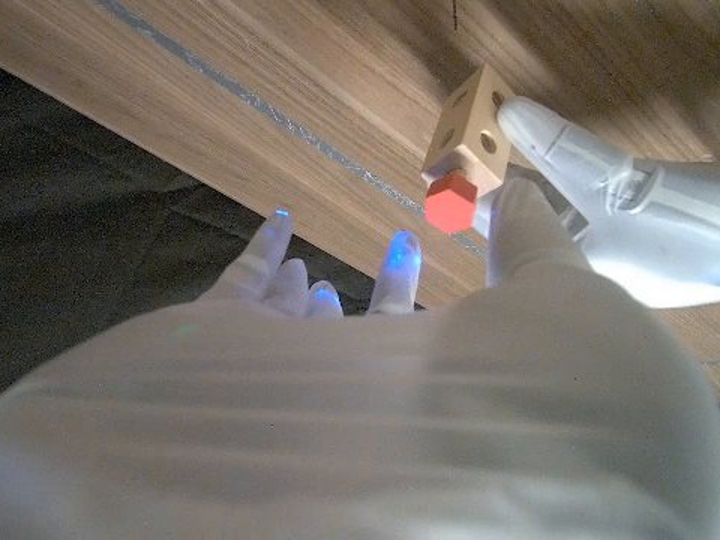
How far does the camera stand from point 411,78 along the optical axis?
0.915ft

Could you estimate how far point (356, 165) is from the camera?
1.297 ft

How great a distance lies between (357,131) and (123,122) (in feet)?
1.205

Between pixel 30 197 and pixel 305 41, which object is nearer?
pixel 305 41

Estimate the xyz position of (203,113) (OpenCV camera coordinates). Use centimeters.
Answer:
(-19.0, -17.4, 40.2)

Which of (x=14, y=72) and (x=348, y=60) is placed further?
(x=14, y=72)

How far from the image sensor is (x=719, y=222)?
0.442 ft

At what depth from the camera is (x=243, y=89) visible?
1.138 feet

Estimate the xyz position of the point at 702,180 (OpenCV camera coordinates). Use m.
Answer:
(0.134, -0.032, 0.135)

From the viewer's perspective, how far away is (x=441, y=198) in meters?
0.151

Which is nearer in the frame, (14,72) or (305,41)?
(305,41)

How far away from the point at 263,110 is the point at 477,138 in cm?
28.7

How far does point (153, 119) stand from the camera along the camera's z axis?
0.446 meters

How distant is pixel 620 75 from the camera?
0.230 metres

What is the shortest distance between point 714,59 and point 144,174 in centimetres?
64.2

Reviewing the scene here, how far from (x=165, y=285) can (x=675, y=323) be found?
74.2cm

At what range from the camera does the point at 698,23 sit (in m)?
0.196
